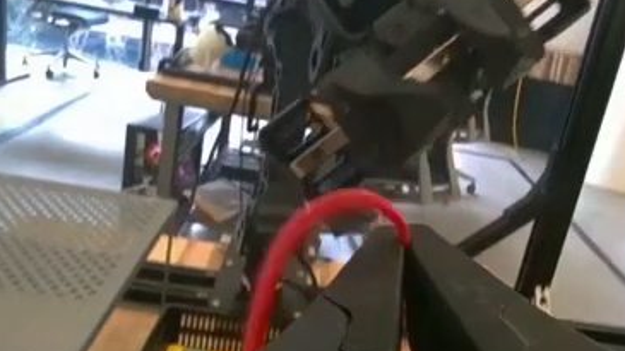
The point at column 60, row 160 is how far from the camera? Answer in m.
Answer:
3.22 m.
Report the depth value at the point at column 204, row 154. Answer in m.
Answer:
2.89 m.
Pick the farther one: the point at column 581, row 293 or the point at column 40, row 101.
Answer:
The point at column 40, row 101.
